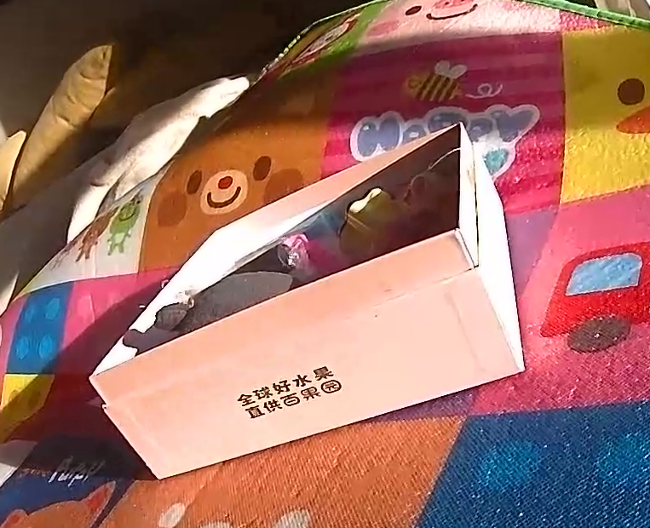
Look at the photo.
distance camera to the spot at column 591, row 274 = 29.5 cm
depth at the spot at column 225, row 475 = 29.2 cm
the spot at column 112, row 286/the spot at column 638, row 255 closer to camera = the spot at column 638, row 255
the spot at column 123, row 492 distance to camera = 32.9 cm
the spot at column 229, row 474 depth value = 29.2 cm
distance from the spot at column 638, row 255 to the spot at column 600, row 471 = 14.8 cm
